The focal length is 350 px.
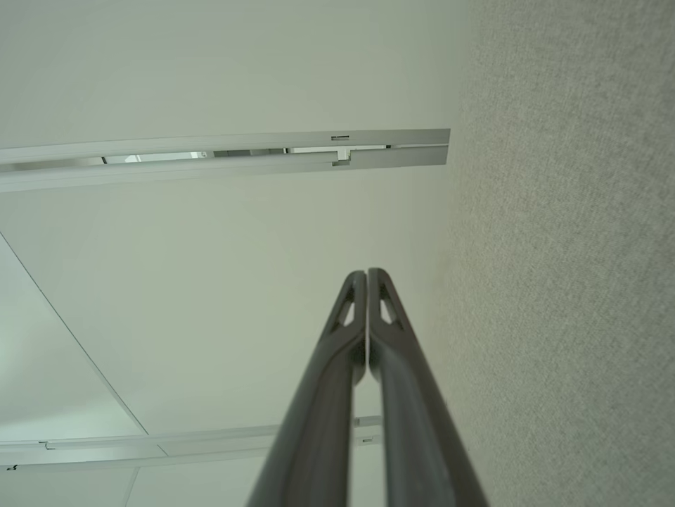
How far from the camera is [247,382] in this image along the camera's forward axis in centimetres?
111.4

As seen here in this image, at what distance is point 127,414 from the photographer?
1.17 meters

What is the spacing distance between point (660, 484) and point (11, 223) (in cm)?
107.4

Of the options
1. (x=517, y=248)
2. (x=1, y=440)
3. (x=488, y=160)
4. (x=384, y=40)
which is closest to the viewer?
(x=517, y=248)

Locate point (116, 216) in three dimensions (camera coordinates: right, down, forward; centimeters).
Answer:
(-48.2, -8.1, 77.0)

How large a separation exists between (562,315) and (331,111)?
1.913 ft

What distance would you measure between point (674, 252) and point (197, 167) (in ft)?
2.43

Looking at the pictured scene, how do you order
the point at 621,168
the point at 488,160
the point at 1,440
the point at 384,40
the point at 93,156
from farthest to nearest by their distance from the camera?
1. the point at 1,440
2. the point at 93,156
3. the point at 384,40
4. the point at 488,160
5. the point at 621,168

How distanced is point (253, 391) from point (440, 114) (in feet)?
3.23

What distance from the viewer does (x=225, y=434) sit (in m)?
1.26

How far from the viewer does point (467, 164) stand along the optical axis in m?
0.32

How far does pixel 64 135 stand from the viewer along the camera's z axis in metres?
0.68

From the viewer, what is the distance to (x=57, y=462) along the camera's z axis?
1269 millimetres

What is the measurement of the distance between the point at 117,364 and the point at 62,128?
2.231ft

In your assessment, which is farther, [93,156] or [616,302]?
[93,156]

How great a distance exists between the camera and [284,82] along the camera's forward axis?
0.63 m

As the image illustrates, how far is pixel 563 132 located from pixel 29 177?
0.92m

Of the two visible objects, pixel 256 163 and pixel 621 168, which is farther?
pixel 256 163

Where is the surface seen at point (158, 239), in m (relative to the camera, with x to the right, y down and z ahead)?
(-0.410, -0.032, 0.810)

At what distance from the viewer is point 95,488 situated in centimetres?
119.7

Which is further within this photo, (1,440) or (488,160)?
(1,440)

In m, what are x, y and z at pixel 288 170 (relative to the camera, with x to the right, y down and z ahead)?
(-0.102, -0.175, 0.730)

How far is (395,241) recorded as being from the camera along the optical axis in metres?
0.83
